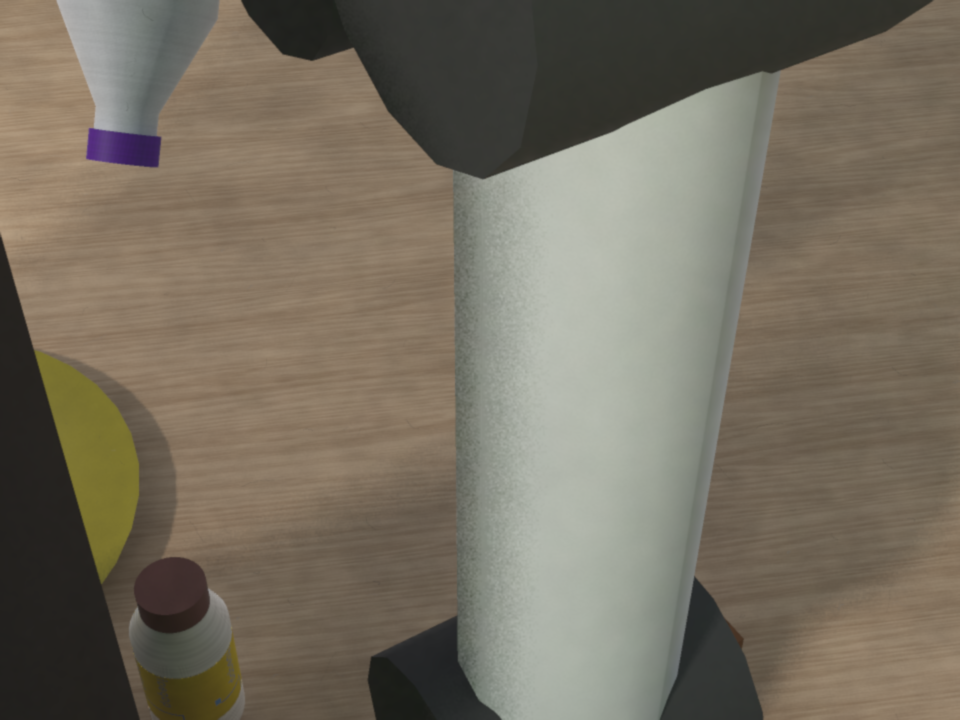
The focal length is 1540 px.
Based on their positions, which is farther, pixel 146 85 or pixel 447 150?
pixel 146 85

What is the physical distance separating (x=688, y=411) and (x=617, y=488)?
0.094 ft

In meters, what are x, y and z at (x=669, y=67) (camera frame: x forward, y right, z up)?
(0.295, 0.036, 0.056)

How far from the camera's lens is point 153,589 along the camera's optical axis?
64.3cm

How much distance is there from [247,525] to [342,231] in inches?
9.17

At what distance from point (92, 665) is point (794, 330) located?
0.487 m

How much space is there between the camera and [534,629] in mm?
454

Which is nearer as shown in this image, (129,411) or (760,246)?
(129,411)

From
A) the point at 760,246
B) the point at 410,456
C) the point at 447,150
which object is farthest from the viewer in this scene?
the point at 760,246

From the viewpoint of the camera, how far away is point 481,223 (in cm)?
35.9

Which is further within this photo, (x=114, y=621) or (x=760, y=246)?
(x=760, y=246)

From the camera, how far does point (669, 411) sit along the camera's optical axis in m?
0.389

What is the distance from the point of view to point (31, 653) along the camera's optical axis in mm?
470

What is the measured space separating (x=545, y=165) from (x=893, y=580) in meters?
0.488

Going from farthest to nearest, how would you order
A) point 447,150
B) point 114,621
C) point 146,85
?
1. point 114,621
2. point 146,85
3. point 447,150

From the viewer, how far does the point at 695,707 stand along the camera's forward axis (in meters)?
0.519

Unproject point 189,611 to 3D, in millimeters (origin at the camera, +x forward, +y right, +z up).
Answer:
(638, -120, -104)

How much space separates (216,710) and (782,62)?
0.452 m

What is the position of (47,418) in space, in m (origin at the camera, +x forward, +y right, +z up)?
(0.469, -0.131, -0.018)

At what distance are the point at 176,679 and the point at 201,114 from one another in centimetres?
48.5

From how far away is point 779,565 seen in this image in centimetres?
76.4

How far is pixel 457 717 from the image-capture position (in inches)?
19.59

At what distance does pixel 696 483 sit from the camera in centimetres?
42.4
